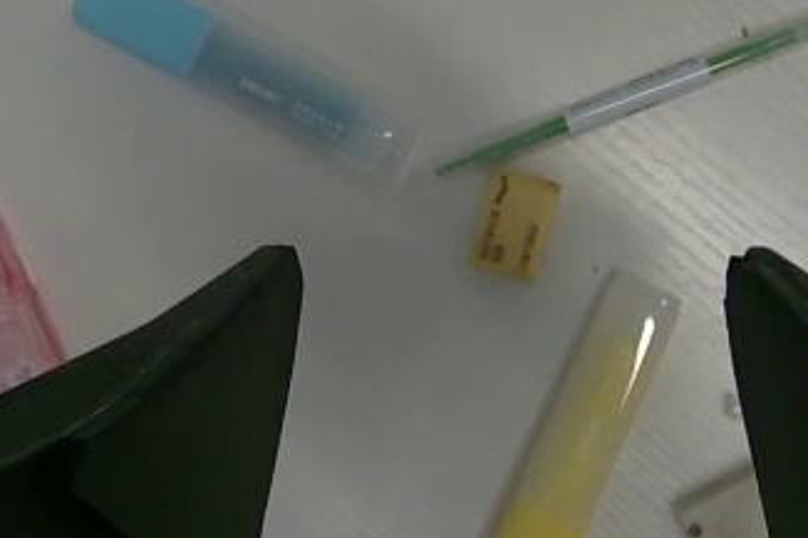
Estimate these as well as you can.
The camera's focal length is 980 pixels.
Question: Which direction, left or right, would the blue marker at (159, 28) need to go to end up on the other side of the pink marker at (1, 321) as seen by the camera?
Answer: left

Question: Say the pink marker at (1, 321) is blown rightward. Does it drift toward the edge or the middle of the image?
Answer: the middle

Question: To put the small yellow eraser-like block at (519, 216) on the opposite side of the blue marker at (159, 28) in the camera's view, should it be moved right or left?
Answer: left

